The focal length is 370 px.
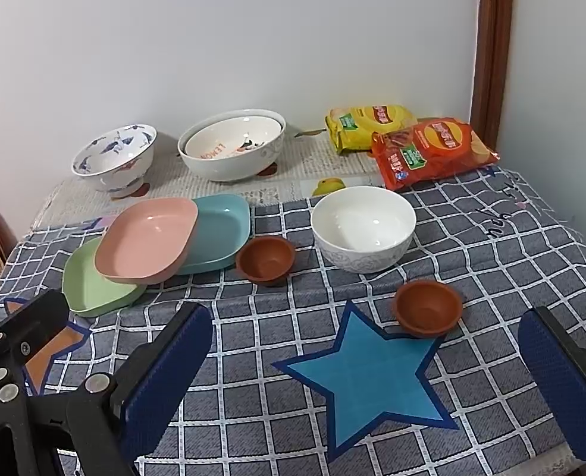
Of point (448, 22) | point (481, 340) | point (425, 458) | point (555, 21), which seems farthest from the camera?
point (448, 22)

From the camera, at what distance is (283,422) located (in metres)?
0.31

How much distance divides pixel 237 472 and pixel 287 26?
26.94 inches

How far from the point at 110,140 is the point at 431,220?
633mm

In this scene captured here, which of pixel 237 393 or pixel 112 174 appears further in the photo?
pixel 112 174

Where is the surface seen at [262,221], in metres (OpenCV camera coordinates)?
(-0.044, -0.023, 0.528)

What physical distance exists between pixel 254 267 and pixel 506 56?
0.65 m

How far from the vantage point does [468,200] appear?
19.70 inches

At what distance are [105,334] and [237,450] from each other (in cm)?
21.2

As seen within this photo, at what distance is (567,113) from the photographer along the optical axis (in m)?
0.47

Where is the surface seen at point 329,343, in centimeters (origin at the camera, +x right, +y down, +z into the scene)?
(3.5, 11.0, 36.8)

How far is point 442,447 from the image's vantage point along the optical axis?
0.26m

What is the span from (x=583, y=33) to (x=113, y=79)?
0.86m

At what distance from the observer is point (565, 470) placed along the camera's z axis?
8.04 inches

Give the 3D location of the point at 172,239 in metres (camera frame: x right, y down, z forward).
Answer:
(-0.160, 0.004, 0.466)

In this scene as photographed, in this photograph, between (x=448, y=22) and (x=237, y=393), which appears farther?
(x=448, y=22)

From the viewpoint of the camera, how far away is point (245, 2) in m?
0.57

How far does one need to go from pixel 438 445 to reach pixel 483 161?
0.45 meters

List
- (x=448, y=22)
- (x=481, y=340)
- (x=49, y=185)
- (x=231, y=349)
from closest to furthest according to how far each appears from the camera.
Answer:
(x=481, y=340)
(x=231, y=349)
(x=448, y=22)
(x=49, y=185)

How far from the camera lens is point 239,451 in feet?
0.96

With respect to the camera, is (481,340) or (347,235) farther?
(347,235)

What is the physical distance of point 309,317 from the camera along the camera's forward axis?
393 millimetres

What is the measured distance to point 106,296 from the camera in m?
0.45
